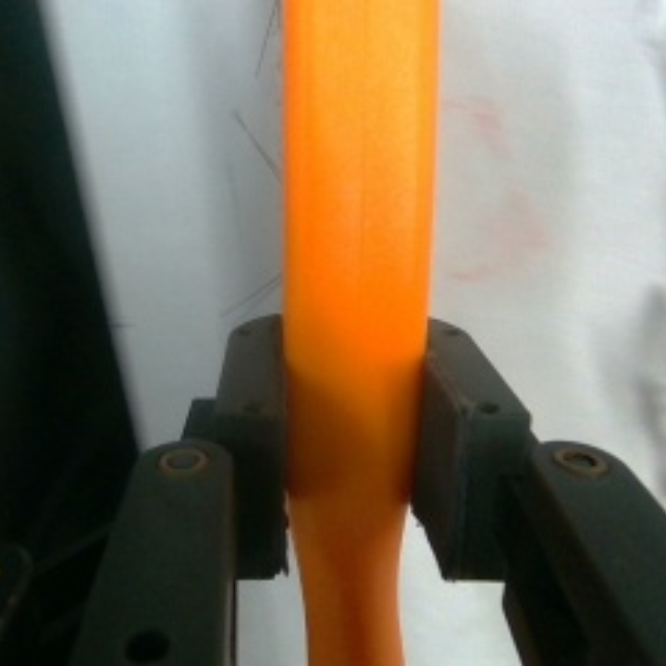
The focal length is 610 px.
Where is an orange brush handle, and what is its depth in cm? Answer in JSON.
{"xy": [362, 43], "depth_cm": 8.0}
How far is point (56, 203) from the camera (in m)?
0.167
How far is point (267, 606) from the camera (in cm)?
16.7
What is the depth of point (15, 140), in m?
0.168
